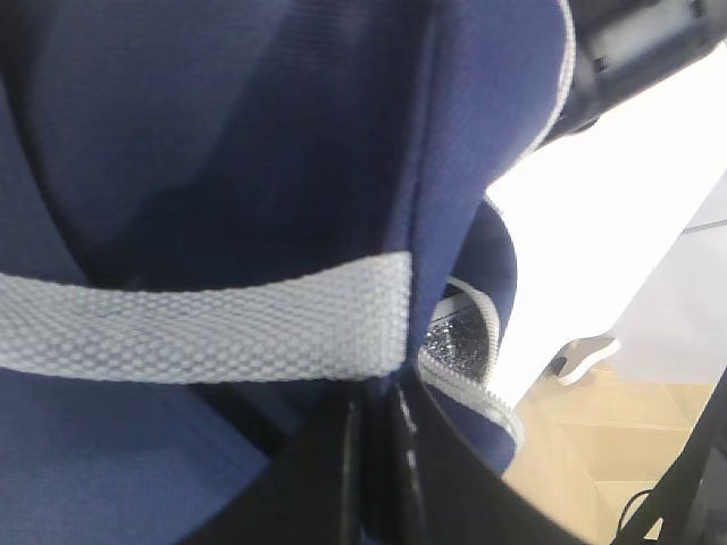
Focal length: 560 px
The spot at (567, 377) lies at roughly 1368mm from the camera.
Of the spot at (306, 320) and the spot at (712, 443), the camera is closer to the spot at (306, 320).
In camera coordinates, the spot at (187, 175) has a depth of 122mm.
